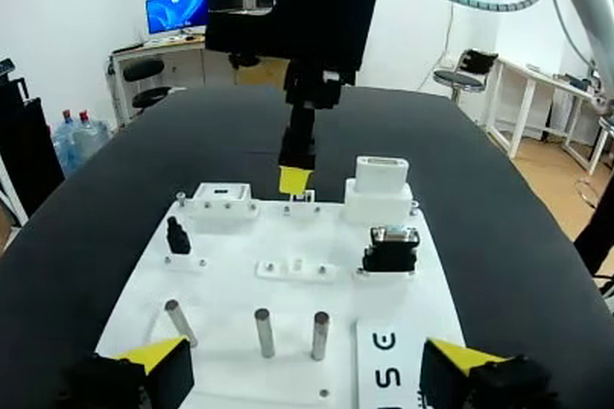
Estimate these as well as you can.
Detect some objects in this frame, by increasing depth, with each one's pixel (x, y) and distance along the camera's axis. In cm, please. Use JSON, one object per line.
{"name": "metal peg", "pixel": [321, 320], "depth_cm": 15.6}
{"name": "metal peg", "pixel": [262, 317], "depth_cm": 15.9}
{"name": "metal peg", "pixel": [172, 307], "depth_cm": 16.2}
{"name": "white connector block", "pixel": [379, 193], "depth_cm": 27.6}
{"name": "plastic water bottle", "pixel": [63, 139], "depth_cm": 148.9}
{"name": "plastic water bottle", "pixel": [88, 136], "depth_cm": 153.8}
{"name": "white desk", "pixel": [535, 78], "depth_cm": 164.1}
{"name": "black office chair", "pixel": [473, 69], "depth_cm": 169.0}
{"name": "black office chair", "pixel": [142, 76], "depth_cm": 192.0}

